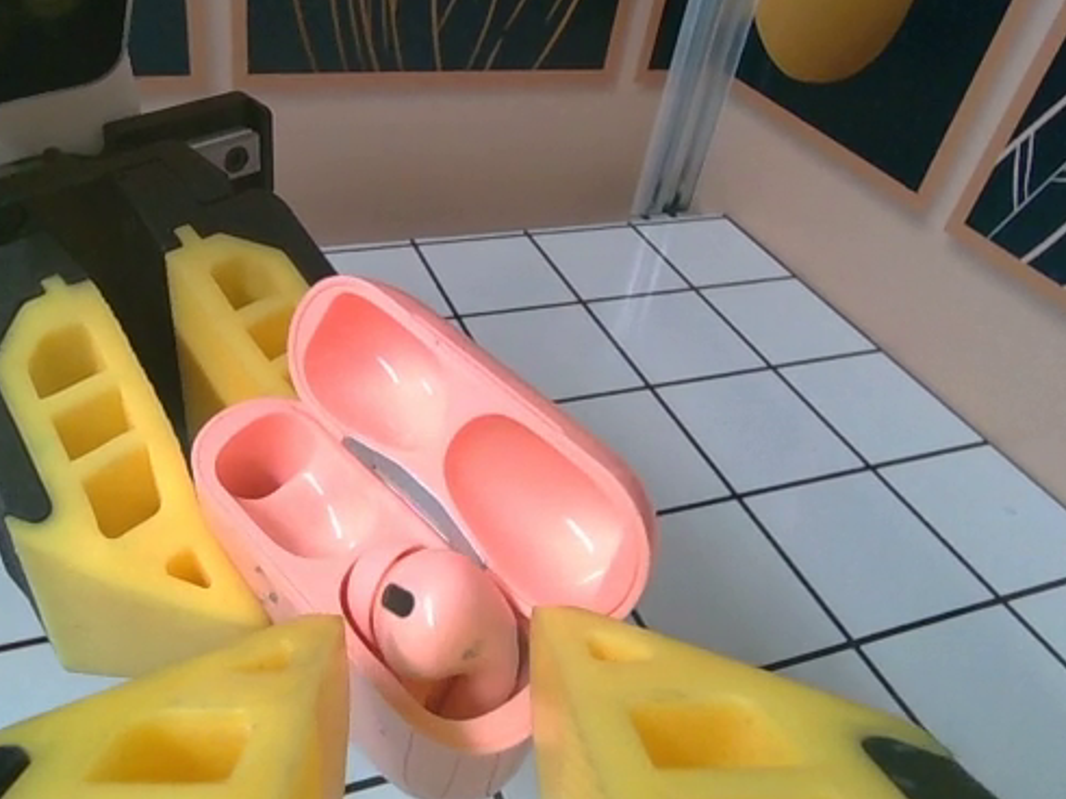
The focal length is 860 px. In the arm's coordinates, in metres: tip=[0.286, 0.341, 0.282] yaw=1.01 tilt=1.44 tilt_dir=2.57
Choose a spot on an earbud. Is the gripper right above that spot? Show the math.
Earbud: pixel (430, 617)
Where the gripper would land: (437, 655)
Gap right in the image ≈ -0.001 m
Gap up in the image ≈ 0.002 m
Image right, in the arm's axes = (cos(yaw), sin(yaw)) = (cos(1.01), sin(1.01)) = (0.532, 0.847)
Image up, in the arm's axes = (-sin(yaw), cos(yaw)) = (-0.847, 0.532)
Move = gap right × image right + gap up × image up = -0.001 × (0.532, 0.847) + 0.002 × (-0.847, 0.532) = (-0.002, 0.000) m
Goal = tip + move = (0.286, 0.341) + (-0.002, 0.000) = (0.284, 0.341) m
Length of the move = √((-0.002)² + 0.000²) = 0.002 m
Lined up (within 0.02 m)? 0.002 < 0.02, so yes
